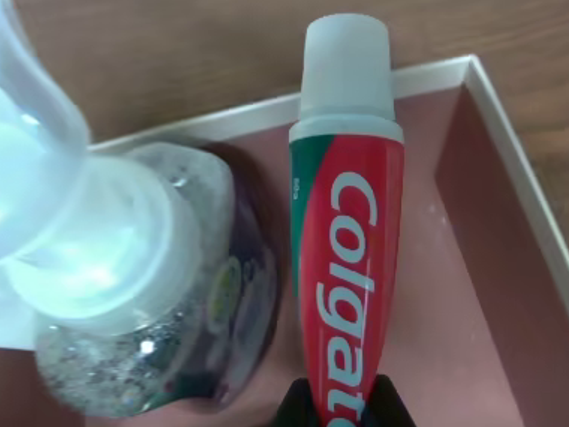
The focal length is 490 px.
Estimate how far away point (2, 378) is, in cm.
16.5
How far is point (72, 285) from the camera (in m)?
0.10
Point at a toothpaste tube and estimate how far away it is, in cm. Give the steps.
Pixel: (346, 147)
Opposite edges: (292, 256), (396, 256)
Size in pixels = 396 - 292 = 104 px
True size ≈ 1.8 cm
Depth = focal length * true size / size in pixels = 490 * 1.8 / 104 = 8.5 cm
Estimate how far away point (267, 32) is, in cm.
28.5
